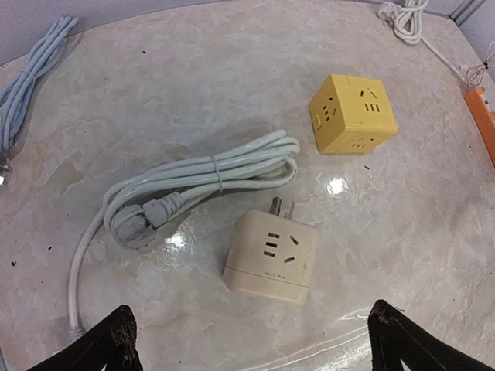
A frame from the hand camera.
side offset the white plug at (271, 260): 0.014 metres right.
fingertip plane to the white plug at (271, 260): 0.073 metres.
